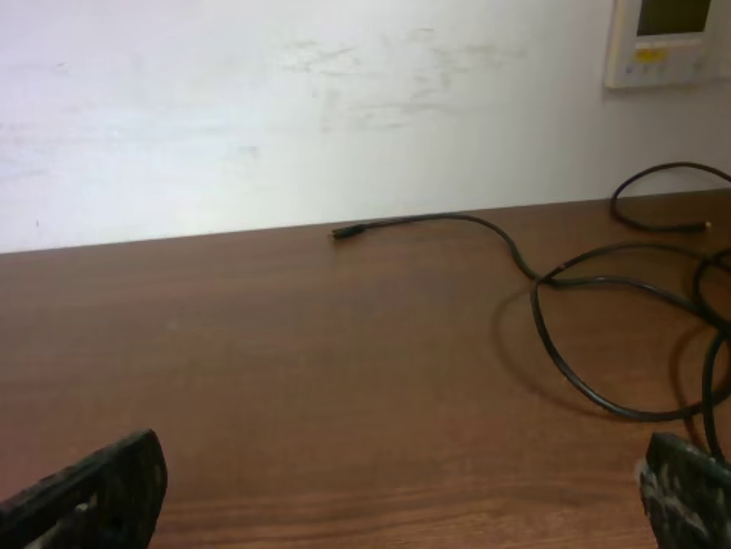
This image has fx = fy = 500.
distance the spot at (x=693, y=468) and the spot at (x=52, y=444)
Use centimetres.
38.4
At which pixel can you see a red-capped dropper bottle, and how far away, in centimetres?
not in frame
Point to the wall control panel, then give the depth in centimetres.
(x=699, y=37), 53.7 cm
